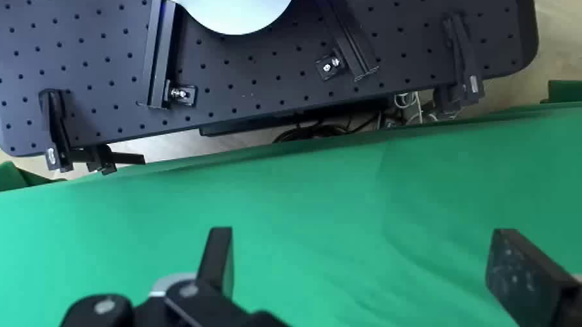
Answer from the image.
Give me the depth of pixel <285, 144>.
Approx. 29.6 in.
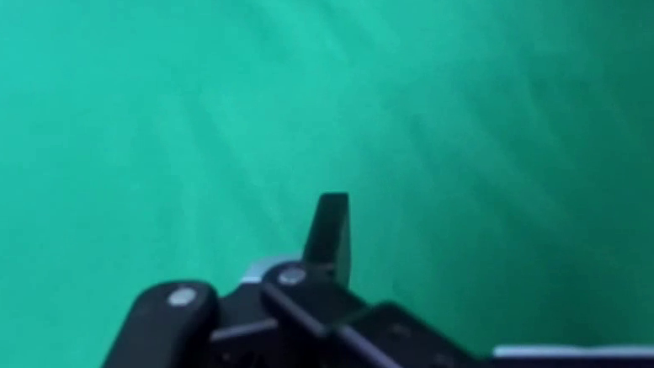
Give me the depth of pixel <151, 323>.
Approx. 4.2 in.
